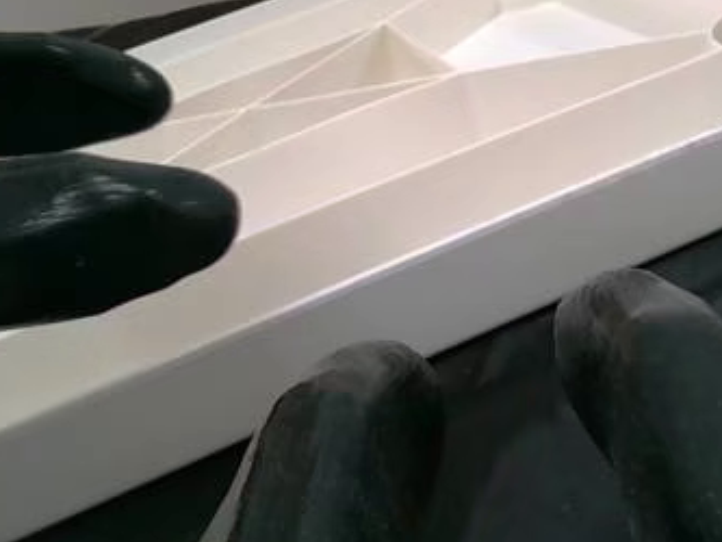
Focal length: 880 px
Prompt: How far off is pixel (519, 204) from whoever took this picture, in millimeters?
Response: 241

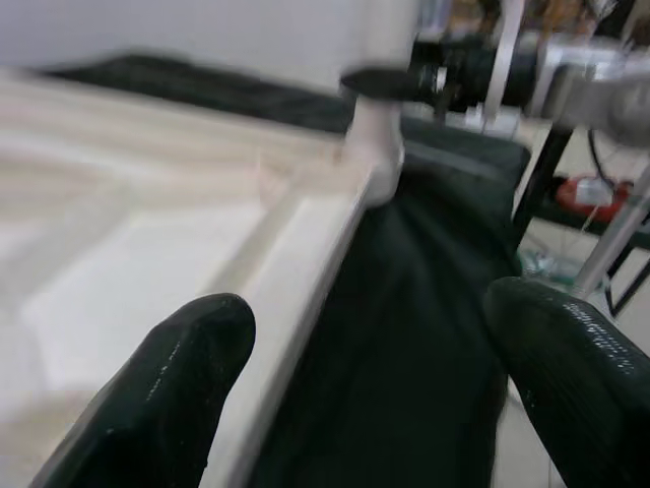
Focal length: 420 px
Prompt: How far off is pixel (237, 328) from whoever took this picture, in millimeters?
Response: 92

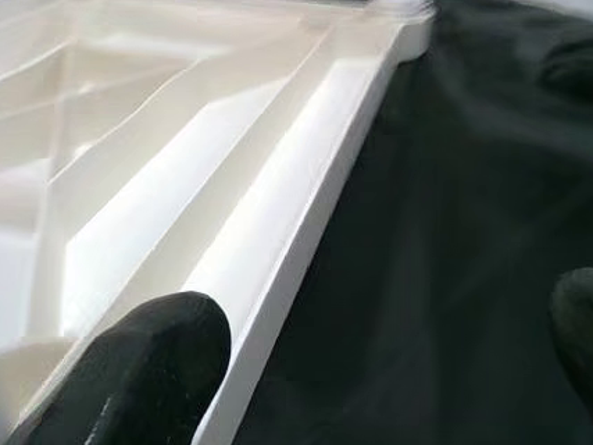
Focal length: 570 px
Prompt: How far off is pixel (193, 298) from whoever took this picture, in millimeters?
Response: 96

